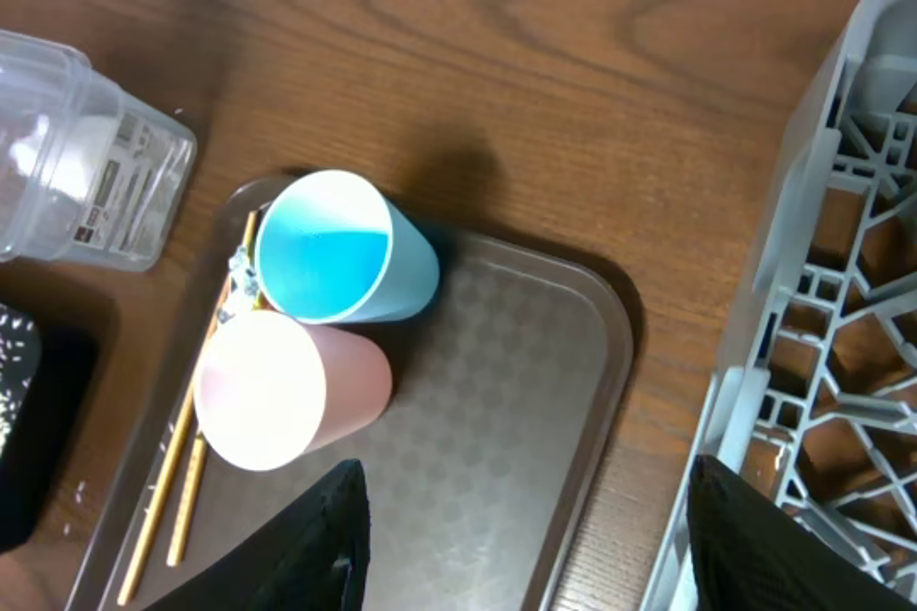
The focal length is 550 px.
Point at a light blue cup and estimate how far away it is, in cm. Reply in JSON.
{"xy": [347, 269], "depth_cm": 32.2}
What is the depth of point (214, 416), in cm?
27.3
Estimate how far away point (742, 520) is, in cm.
7.6
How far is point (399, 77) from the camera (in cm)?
37.4
